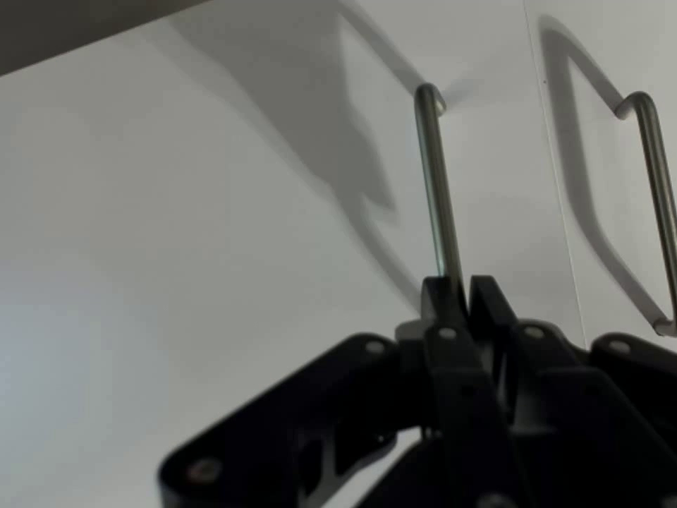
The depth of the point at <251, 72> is 27.4 cm.
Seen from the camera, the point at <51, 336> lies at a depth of 29.3 cm.
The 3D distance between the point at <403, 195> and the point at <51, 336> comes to 20.7 cm.
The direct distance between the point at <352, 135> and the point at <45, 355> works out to 20.7 cm.
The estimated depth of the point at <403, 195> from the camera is 26.1 cm.
